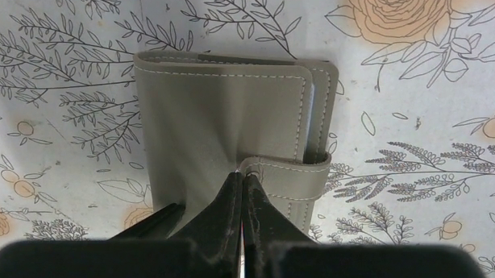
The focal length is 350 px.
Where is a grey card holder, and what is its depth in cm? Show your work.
Position in the image: (235, 111)
Edges: (144, 136), (325, 147)
Apparent span = sqrt((325 - 144)^2 + (147 - 136)^2) = 181 px
Actual span: about 8.3 cm
Distance from the camera = focal length * actual span / apparent span = 350 * 8.3 / 181 = 16.0 cm
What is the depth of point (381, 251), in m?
0.034
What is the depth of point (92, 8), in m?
0.139
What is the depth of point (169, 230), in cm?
17.0
